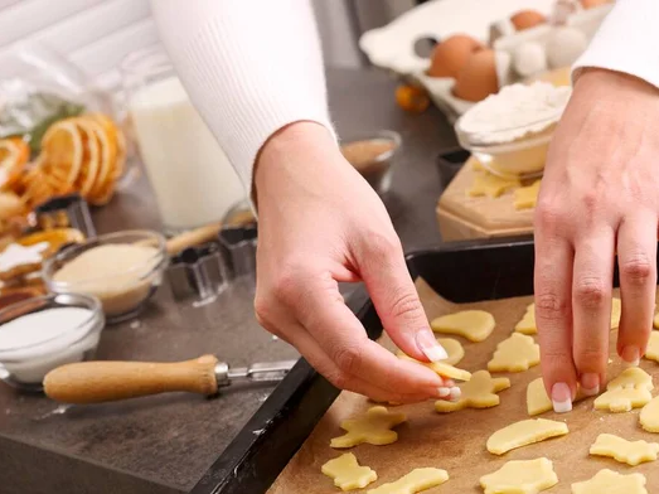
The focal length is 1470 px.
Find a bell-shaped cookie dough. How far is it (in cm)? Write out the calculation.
Location: (519, 479)
Opposite edges: (481, 487), (555, 471)
Apparent size = √((555 − 481)² + (487 − 471)²) = 76 px
True size ≈ 4.0 cm
Distance = focal length × true size ÷ apparent size = 1470 × 4.0 ÷ 76 = 77.4 cm
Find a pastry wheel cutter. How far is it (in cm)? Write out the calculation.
Location: (154, 378)
Opposite edges: (43, 383), (292, 366)
Apparent size = √((292 − 43)² + (383 − 366)²) = 250 px
True size ≈ 16.1 cm
Distance = focal length × true size ÷ apparent size = 1470 × 16.1 ÷ 250 = 94.7 cm
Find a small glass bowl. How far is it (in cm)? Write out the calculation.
Location: (116, 282)
Opposite edges: (44, 281), (165, 267)
Apparent size = √((165 − 44)² + (281 − 267)²) = 122 px
True size ≈ 9.1 cm
Distance = focal length × true size ÷ apparent size = 1470 × 9.1 ÷ 122 = 109.6 cm
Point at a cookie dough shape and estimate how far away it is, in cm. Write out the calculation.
Location: (524, 434)
Opposite edges: (487, 445), (565, 424)
Apparent size = √((565 − 487)² + (445 − 424)²) = 81 px
True size ≈ 4.5 cm
Distance = focal length × true size ÷ apparent size = 1470 × 4.5 ÷ 81 = 81.7 cm
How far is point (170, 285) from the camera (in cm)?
112.7
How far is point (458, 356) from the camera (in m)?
0.923
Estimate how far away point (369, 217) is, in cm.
83.8
